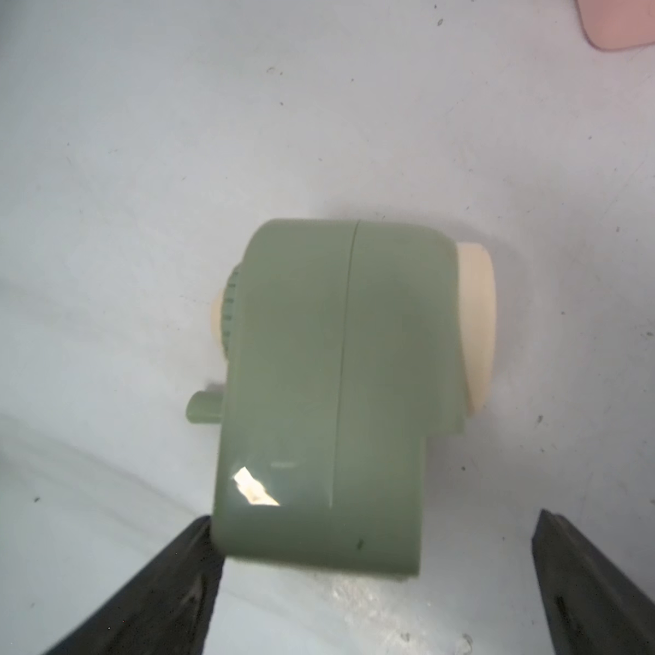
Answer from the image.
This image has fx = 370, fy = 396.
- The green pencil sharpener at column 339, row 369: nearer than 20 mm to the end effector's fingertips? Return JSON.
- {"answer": false}
